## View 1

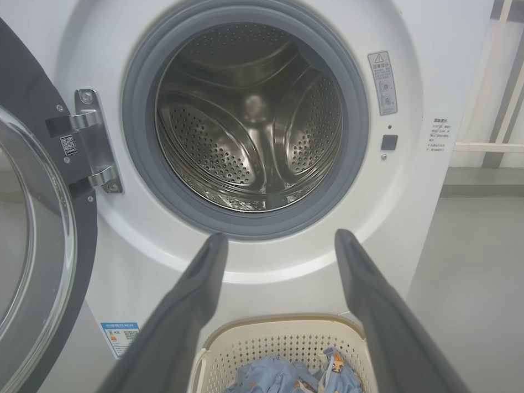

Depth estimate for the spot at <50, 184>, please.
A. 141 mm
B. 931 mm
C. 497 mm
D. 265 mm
D
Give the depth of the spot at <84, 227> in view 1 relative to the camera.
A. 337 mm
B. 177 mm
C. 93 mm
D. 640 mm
A
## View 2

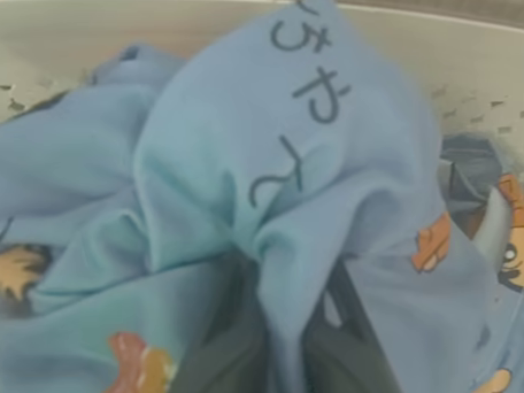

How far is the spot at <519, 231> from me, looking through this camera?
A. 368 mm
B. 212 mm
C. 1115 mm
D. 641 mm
B
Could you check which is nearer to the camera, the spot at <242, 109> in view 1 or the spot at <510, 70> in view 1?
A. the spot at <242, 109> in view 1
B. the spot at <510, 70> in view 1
A
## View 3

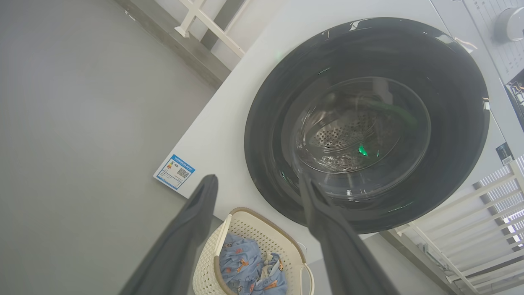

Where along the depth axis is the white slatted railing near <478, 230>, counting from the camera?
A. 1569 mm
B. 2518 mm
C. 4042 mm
A
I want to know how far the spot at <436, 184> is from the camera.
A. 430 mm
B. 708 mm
A
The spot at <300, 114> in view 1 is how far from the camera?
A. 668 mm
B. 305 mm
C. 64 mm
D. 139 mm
A
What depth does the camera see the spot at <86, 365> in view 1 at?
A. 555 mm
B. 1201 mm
A
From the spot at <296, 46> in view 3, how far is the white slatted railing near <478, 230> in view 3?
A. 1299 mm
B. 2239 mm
B
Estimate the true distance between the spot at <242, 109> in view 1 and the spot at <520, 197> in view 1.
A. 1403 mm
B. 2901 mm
A
